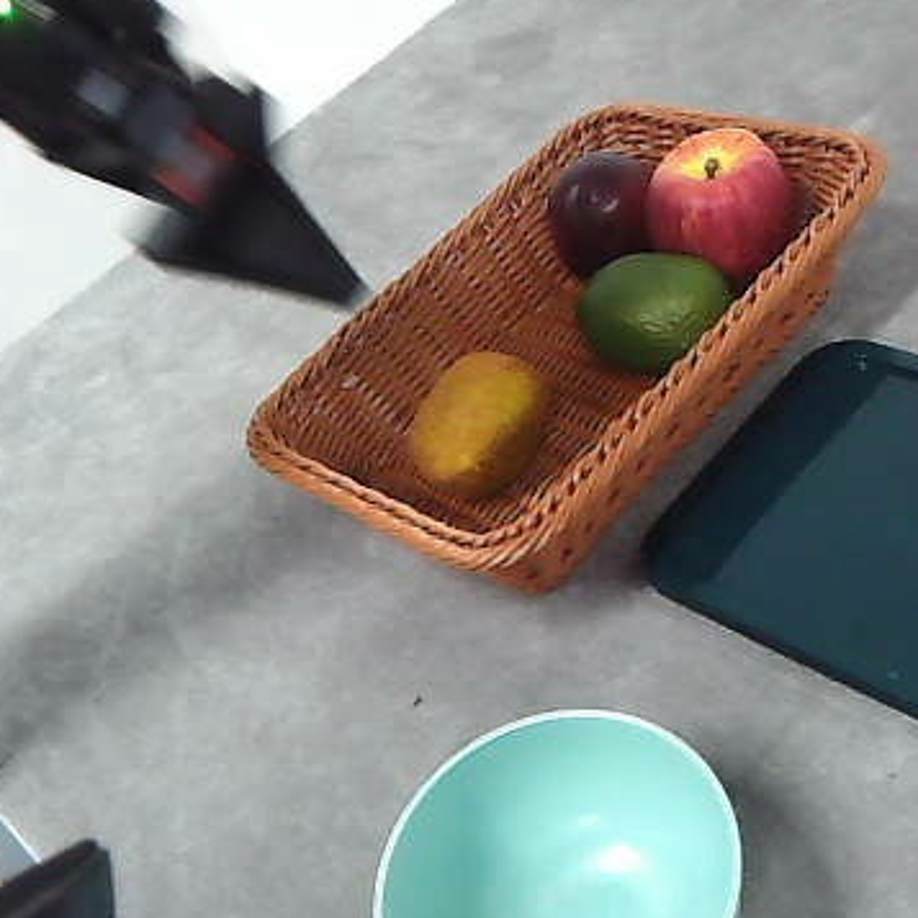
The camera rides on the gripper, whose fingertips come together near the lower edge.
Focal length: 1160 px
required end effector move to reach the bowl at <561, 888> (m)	0.008 right, 0.174 down and 0.242 forward
